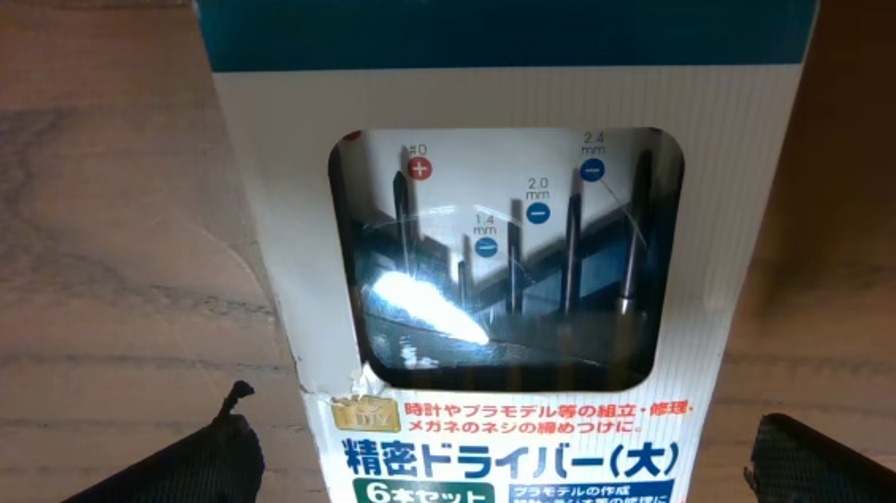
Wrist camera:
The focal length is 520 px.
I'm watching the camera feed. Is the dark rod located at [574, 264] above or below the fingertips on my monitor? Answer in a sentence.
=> The dark rod located at [574, 264] appears above the fingertips in the picture.
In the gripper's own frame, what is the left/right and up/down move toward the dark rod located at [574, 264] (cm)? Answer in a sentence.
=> To center the dark rod located at [574, 264] on the tool axis, the gripper moves 1.3cm right and 3.5cm up.
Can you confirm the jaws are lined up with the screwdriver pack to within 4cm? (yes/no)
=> No.
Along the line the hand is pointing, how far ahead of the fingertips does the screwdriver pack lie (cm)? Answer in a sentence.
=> For the fingertips to be even with the screwdriver pack, the arm must advance 1.1cm.
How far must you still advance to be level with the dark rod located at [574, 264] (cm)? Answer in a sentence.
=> The approach-axis offset between the TCP and the dark rod located at [574, 264] is 0.9cm.
